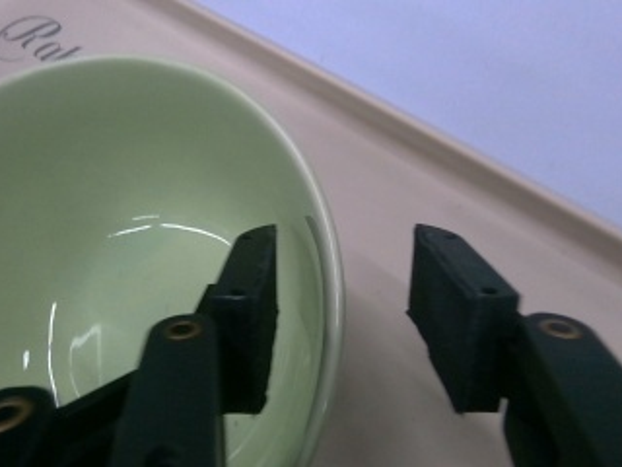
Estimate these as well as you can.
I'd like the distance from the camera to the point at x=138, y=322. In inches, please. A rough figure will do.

around 5in

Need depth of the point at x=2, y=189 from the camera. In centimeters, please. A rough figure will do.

around 13cm

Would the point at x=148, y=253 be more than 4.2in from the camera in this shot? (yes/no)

yes

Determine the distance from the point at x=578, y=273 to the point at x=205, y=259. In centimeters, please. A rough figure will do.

around 11cm

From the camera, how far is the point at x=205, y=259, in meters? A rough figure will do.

around 0.13m

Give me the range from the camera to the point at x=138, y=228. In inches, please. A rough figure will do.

around 6in

